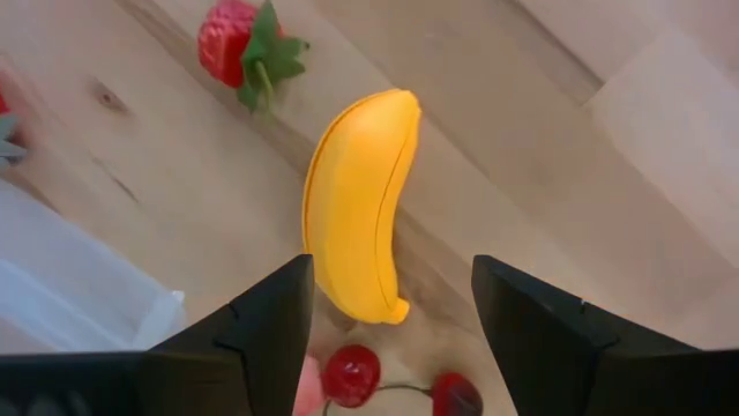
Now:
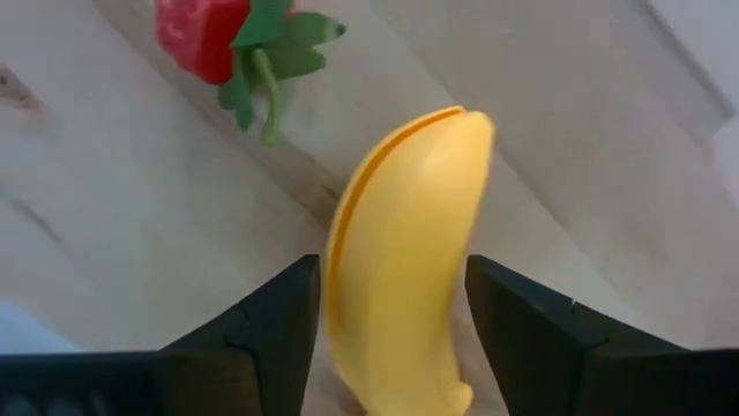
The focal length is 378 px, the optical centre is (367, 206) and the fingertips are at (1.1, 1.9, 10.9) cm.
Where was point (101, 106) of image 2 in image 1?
[166, 110]
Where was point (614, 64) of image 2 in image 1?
[511, 56]
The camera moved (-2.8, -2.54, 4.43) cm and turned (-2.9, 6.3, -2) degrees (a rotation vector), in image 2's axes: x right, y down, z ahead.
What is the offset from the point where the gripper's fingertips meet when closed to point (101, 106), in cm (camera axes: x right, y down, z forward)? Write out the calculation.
Same point in image 1: (166, 110)
Lens distortion: small
Without the rotation = (166, 110) rotated by (2.9, -6.3, 2) degrees = (110, 74)
Parallax in y = 74 - 106 = -32 px
Pixels from centre = 74 - 206 = -132 px
Depth = (focal length * move down - pixels from centre * move ahead) / parallax = (378 * (-2.54) - (-132) * 4.43) / (-32) = (-960.12 - (-584.76)) / (-32) = -375.36 / (-32) = 11.7 cm
Right of the camera ~ -8.4 cm
Down from the camera ~ -3.1 cm
From the fingertips = (right, down, depth) - fingertips = (-8.4, -3.1, 11.7) - (1.1, 1.9, 10.9) = (-9.5, -5.0, 0.8) cm
Is that point where the fingertips would close? no
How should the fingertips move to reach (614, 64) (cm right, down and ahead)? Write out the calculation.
Same point in image 1: (511, 56)
Lens distortion: small
Without the rotation = (511, 56) rotated by (2.9, -6.3, 2) degrees = (473, 44)
Parallax in x = 473 - 614 = -141 px
Pixels from centre = 473 - 367 = 106 px
Depth = (focal length * move right - pixels from centre * move ahead) / parallax = (378 * (-2.8) - 106 * 4.43) / (-141) = (-1058.4 - 469.58) / (-141) = -1527.98 / (-141) = 10.8 cm
Right of the camera = (x - centre x) * depth / focal length = (614 - 367) * 10.8 / 378 = 7.1 cm
Down from the camera = (y - centre y) * depth / focal length = (64 - 206) * 10.8 / 378 = -4.1 cm
From the fingertips = (right, down, depth) - fingertips = (7.1, -4.1, 10.8) - (1.1, 1.9, 10.9) = (6.0, -6.0, -0.1) cm
Is that point where the fingertips would close? no
